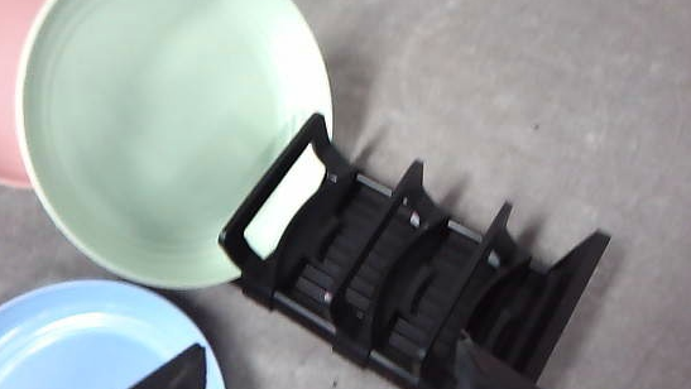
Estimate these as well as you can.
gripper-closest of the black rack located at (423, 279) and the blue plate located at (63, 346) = the black rack
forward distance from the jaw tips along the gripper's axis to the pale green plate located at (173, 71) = 0.251 m
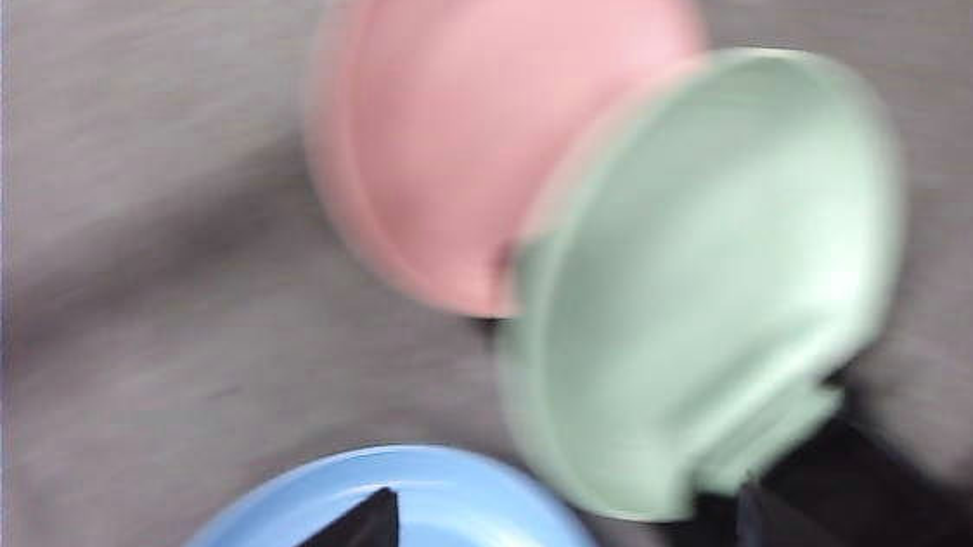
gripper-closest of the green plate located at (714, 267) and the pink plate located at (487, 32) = the green plate
